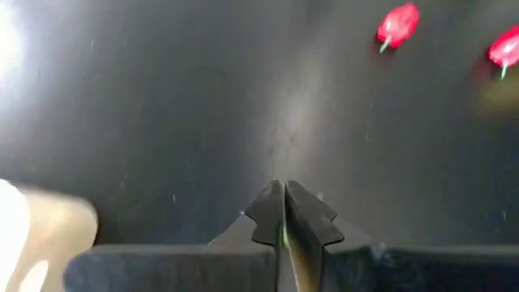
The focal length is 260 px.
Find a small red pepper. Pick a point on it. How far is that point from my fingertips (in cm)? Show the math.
Where the fingertips would meet: pixel (285, 194), depth ≈ 11.0 cm
Small red pepper: pixel (397, 27), depth ≈ 23.6 cm
Forward = object depth − fingertip depth = 23.6 − 11.0 = 12.6 cm
Right of the fingertips ≈ 11.3 cm
Down from the fingertips ≈ -12.8 cm
Total distance = √(forward² + right² + down²) = √(12.6² + 11.3² + (-12.8)²) = 21.2 cm
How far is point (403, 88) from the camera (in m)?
0.24
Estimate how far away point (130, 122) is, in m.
0.23
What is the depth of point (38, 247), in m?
0.15
